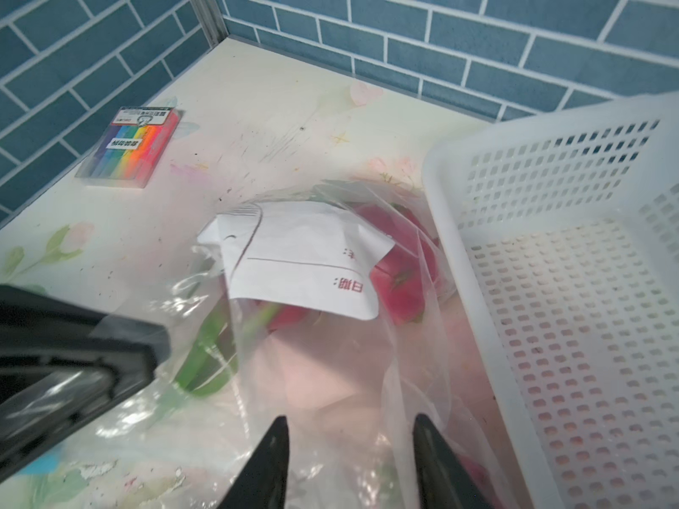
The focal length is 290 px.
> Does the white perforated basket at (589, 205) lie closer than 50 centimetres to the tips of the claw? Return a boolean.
true
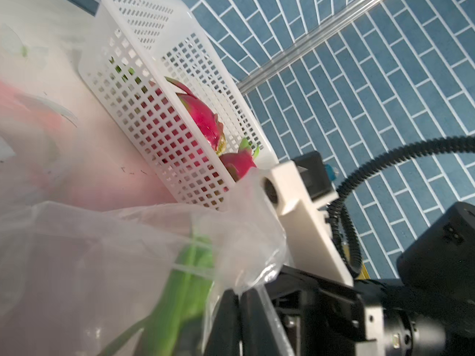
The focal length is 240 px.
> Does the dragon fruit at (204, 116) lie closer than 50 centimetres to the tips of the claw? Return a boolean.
true
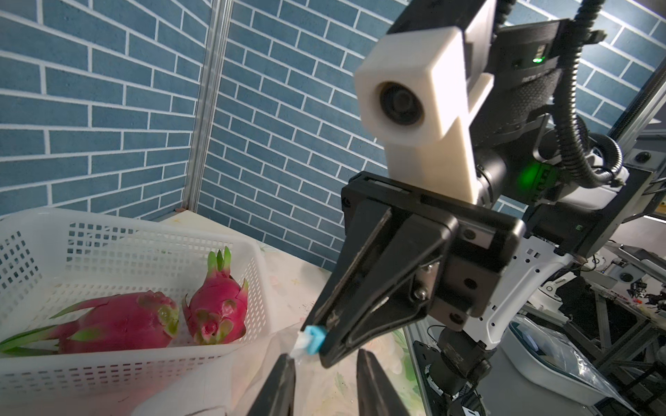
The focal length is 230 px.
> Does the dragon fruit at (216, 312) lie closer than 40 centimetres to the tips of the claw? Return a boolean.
true
